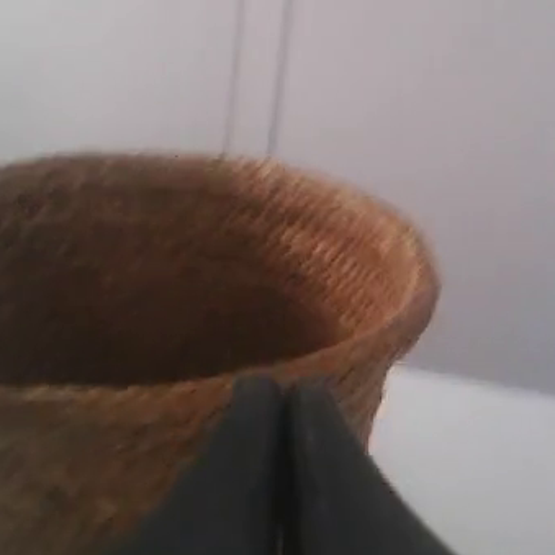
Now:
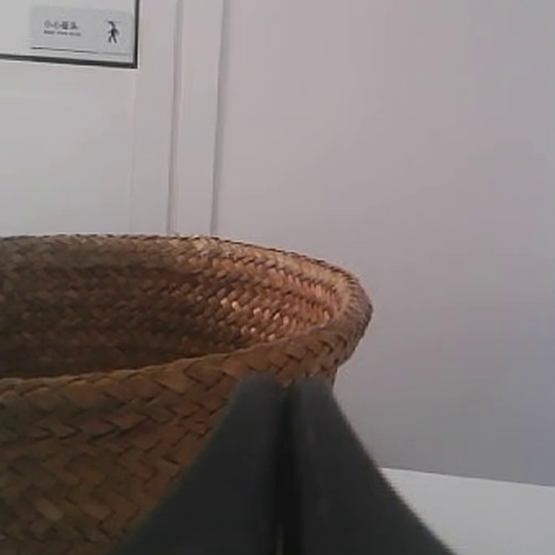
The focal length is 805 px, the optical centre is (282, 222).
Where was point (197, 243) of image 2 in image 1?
[262, 169]
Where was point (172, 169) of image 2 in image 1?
[240, 36]
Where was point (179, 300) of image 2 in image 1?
[240, 229]
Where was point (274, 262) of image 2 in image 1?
[339, 204]
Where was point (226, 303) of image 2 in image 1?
[287, 238]
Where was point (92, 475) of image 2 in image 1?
[151, 474]
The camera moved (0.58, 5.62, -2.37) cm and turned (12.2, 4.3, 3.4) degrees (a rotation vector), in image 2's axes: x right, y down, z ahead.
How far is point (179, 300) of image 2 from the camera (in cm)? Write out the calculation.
In image 1: (240, 229)
Lens distortion: small
Without the rotation = (240, 229) rotated by (-12.2, -4.3, -3.4) degrees = (183, 408)
Parallax in y = 408 - 300 = 108 px
Pixels from centre = 408 - 222 = 186 px
Depth = (focal length * move down - pixels from centre * move ahead) / parallax = (805 * 5.62 - 186 * (-2.37)) / 108 = (4524.1 - (-440.82)) / 108 = 4964.92 / 108 = 46.0 cm
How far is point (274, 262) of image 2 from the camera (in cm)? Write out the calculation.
In image 1: (339, 204)
Lens distortion: small
Without the rotation = (339, 204) rotated by (-12.2, -4.3, -3.4) degrees = (283, 375)
Parallax in y = 375 - 262 = 113 px
Pixels from centre = 375 - 222 = 153 px
Depth = (focal length * move down - pixels from centre * move ahead) / parallax = (805 * 5.62 - 153 * (-2.37)) / 113 = (4524.1 - (-362.61)) / 113 = 4886.71 / 113 = 43.2 cm
